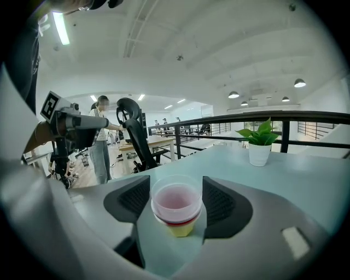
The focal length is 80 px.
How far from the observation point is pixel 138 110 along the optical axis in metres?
0.448

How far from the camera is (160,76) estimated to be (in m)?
2.705

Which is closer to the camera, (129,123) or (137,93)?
(129,123)

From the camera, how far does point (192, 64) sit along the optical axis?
2.951 metres

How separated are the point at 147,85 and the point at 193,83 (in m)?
2.351

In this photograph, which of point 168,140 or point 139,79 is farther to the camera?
point 139,79

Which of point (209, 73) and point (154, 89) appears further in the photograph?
point (209, 73)

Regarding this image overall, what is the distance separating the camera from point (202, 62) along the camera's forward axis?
9.121 feet

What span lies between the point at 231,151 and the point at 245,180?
32.7 centimetres

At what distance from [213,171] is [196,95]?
14.739ft

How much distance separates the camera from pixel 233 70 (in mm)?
2871

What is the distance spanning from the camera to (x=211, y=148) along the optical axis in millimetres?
628

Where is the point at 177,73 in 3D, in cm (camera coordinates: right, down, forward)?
(11.5, -279.8, 306.5)

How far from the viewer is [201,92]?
13.712 feet

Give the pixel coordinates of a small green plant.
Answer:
(260, 143)

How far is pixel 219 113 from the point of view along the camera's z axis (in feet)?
18.654

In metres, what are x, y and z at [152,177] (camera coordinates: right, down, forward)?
(-0.098, 0.171, 0.324)

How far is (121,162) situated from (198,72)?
207.16 inches
